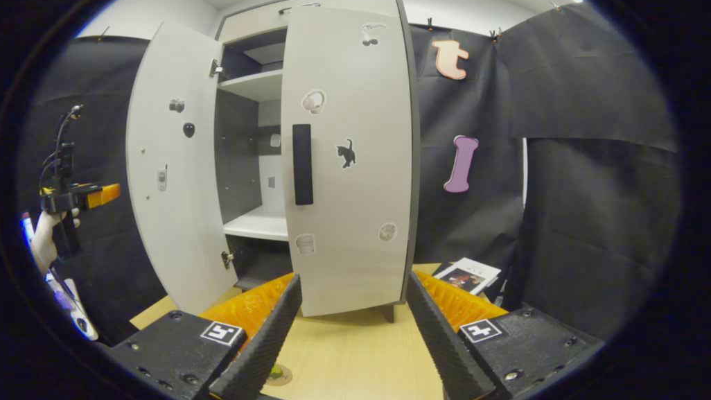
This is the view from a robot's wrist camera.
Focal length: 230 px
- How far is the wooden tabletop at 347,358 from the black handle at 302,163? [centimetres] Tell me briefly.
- About 55.2 cm apart.
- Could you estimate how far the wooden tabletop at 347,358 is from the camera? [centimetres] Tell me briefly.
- Looks like 43.9 cm.
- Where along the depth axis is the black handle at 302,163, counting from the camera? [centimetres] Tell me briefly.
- About 36.0 cm.
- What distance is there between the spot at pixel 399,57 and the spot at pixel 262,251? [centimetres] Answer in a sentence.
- I'd say 82.7 cm.
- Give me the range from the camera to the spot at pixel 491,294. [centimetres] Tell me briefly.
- About 110.9 cm from the camera.
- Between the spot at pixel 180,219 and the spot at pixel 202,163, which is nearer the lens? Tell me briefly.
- Going with the spot at pixel 180,219.
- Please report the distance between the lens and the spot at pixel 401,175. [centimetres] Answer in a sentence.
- The spot at pixel 401,175 sits about 44.8 cm away.
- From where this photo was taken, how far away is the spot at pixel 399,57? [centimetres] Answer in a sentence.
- I'd estimate 37.3 cm.
